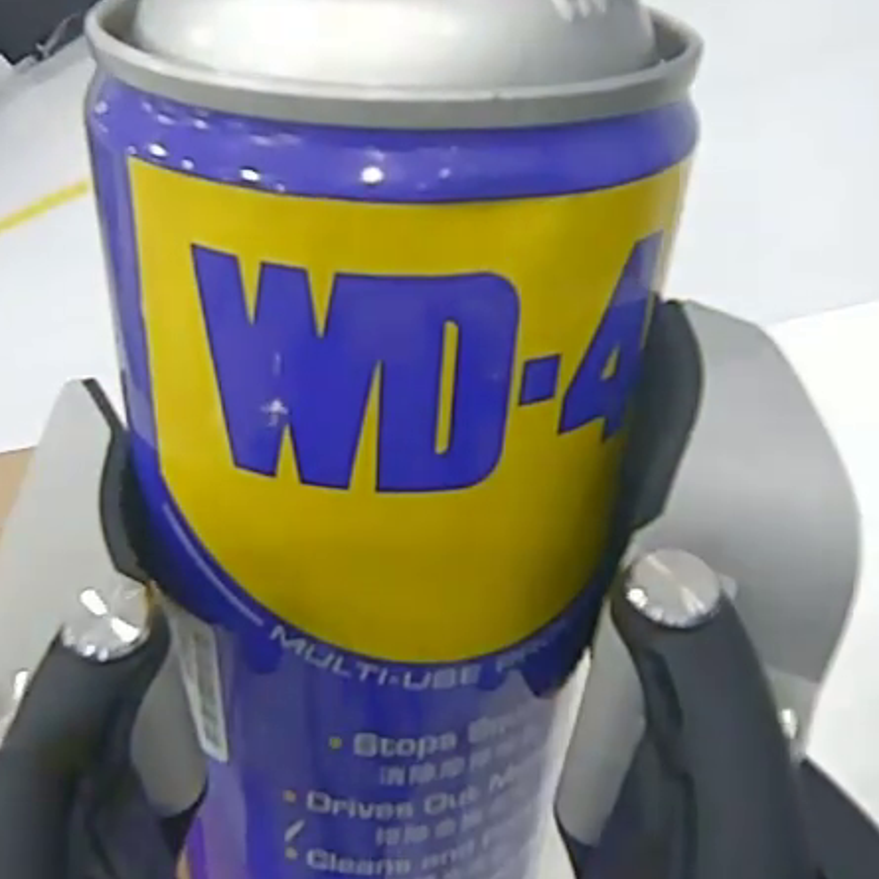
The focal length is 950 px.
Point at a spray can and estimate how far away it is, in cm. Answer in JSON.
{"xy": [394, 129], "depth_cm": 7.6}
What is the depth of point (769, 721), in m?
0.076
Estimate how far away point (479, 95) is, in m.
0.075
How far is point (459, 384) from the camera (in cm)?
8.5
